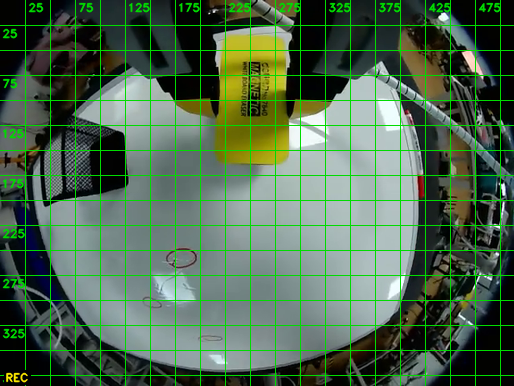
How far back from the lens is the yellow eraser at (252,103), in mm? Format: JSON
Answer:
{"estimate_mm": 93}
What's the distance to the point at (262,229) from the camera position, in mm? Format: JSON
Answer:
{"estimate_mm": 173}
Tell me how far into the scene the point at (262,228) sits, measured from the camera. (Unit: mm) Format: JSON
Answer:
{"estimate_mm": 173}
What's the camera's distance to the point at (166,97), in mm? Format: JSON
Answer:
{"estimate_mm": 157}
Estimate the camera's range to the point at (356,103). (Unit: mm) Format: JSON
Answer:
{"estimate_mm": 165}
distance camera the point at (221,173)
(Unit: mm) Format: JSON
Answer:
{"estimate_mm": 167}
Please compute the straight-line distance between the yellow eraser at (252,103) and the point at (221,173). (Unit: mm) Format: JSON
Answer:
{"estimate_mm": 88}
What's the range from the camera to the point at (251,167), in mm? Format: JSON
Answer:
{"estimate_mm": 168}
